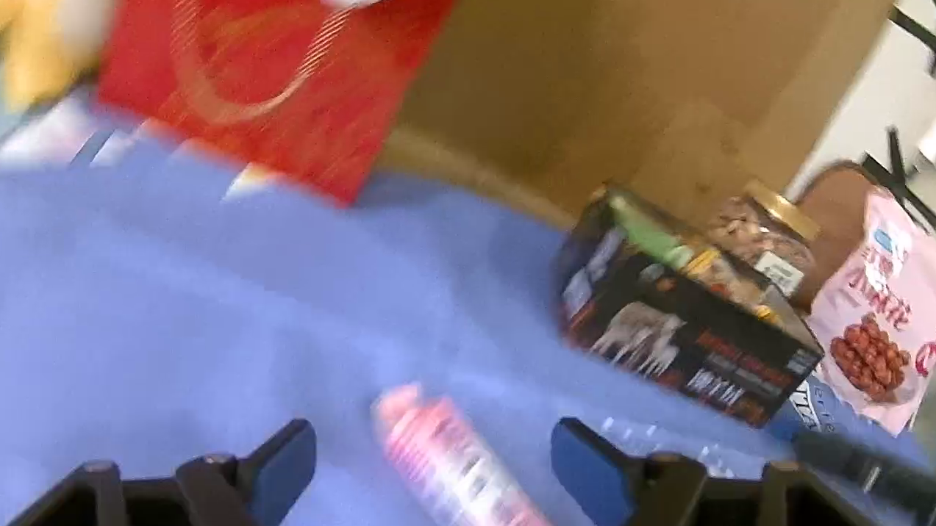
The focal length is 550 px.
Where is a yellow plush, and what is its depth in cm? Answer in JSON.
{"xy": [46, 7], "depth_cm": 25.0}
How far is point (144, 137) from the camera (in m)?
0.306
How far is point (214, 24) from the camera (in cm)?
28.7
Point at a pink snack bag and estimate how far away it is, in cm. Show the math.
Pixel: (451, 469)
Edges: (438, 524), (506, 471)
Size in the image = sqrt((506 - 438)**2 + (524 - 471)**2) = 86 px
Real size ~ 3.5 cm
Distance from the camera = focal length * real size / size in the image = 550 * 3.5 / 86 = 22.4 cm
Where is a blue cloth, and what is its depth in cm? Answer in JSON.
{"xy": [75, 312], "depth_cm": 20.0}
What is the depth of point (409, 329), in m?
0.290
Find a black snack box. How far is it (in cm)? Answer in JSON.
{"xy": [631, 309], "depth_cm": 33.8}
